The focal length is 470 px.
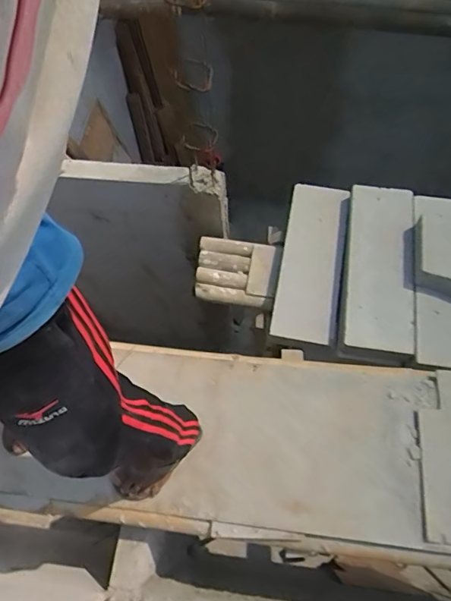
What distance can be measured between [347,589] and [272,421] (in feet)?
4.645

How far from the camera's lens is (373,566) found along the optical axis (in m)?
2.401

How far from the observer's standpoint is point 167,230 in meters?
1.935

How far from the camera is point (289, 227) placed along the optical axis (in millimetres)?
1733

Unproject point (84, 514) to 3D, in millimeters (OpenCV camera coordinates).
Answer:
(-324, 492, 1086)

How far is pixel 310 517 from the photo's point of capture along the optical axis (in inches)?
41.95

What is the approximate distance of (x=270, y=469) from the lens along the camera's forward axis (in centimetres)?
112.4

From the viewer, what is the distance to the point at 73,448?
651 millimetres

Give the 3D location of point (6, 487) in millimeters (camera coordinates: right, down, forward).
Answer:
(-514, 439, 1107)

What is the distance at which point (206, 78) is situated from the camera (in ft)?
4.091

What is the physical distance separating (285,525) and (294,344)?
1.980 feet

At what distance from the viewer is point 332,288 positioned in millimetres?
1571

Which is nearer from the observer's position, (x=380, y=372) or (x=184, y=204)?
(x=380, y=372)

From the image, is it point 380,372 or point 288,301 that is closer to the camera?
point 380,372

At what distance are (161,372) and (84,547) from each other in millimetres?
1692

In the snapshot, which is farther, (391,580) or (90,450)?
(391,580)

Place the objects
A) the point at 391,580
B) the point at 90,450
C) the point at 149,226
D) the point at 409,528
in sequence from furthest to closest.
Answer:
1. the point at 391,580
2. the point at 149,226
3. the point at 409,528
4. the point at 90,450

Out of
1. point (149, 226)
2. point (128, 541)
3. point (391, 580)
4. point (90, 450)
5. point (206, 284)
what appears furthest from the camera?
point (391, 580)

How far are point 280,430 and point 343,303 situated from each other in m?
0.537

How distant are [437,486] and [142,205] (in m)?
1.406

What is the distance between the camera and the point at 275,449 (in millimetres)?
1149

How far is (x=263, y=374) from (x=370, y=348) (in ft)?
1.342

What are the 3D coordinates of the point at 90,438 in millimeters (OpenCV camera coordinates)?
(-190, 196, 666)
